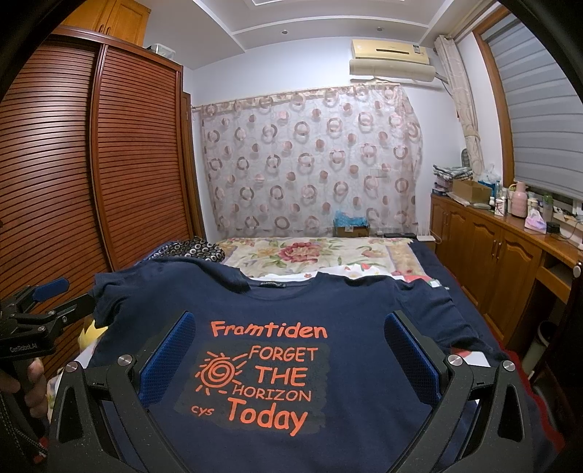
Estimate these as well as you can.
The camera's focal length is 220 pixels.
The navy T-shirt at pixel x=339, y=328 or the surface at x=206, y=255, which one's closer?
=> The navy T-shirt at pixel x=339, y=328
Say the depth of the bed at pixel x=430, y=262. In feet, please.
=> Approximately 3.5ft
Please estimate how far the surface at x=410, y=96 lies from the bed at pixel x=430, y=262. In feet, please.
=> Approximately 5.3ft
Quick one: depth of the surface at x=410, y=96 (feet)?
=> Approximately 5.1ft
distance the surface at x=206, y=255 and the navy T-shirt at pixel x=339, y=328
In feet, please.
=> Approximately 1.1ft
I want to know how far the surface at x=221, y=234 is from the camera. In feet, please.
=> Approximately 7.9ft
